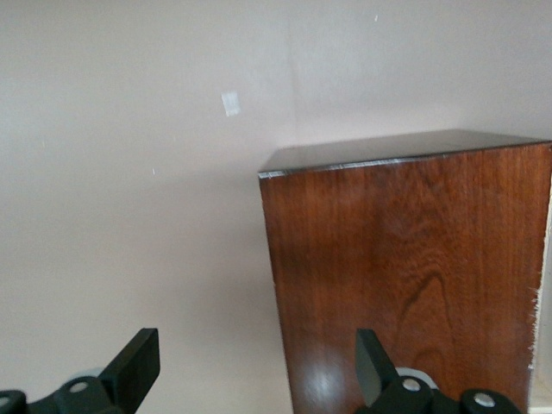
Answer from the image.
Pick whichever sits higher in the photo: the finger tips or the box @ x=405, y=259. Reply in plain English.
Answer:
In the photo, the box @ x=405, y=259 appears higher than the finger tips.
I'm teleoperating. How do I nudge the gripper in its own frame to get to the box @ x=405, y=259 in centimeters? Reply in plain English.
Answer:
Looks like 13.1 centimeters to the right, 0.3 centimeters up and 15.4 centimeters forward.
